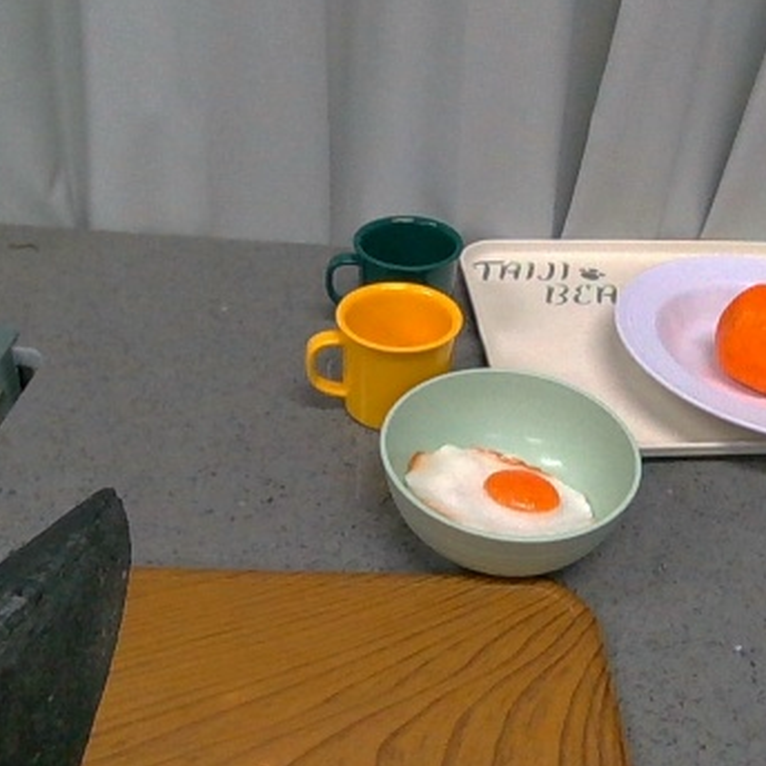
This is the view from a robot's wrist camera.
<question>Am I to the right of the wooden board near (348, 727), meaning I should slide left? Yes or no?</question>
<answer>yes</answer>
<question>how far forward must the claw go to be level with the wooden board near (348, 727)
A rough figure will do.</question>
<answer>16 cm.</answer>
